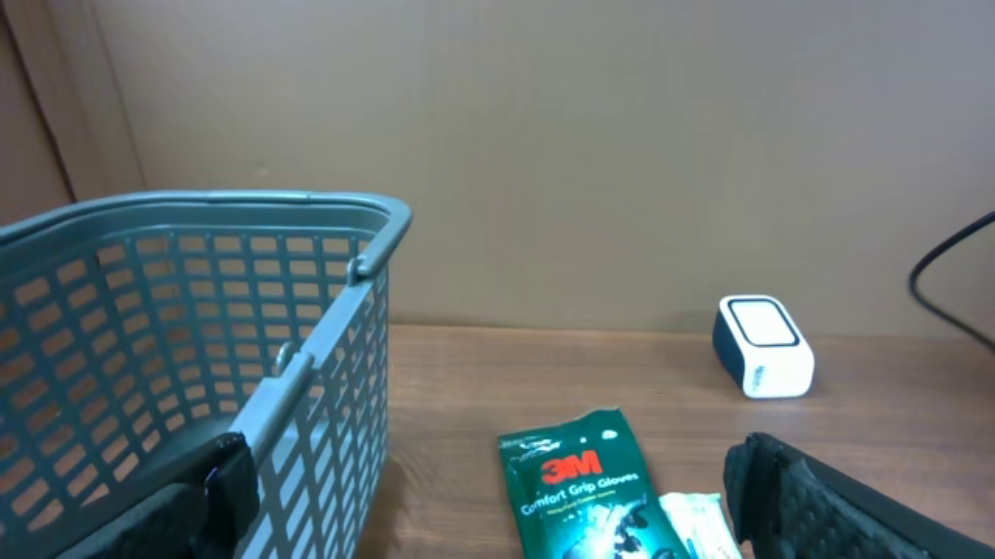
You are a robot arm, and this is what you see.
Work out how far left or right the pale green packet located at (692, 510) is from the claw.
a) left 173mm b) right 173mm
b
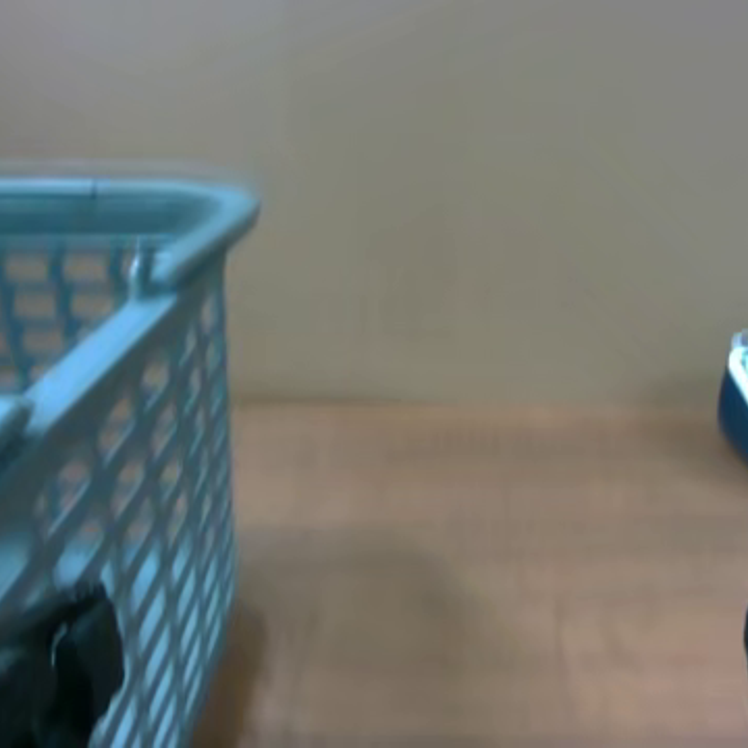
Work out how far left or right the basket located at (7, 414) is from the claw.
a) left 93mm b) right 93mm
a
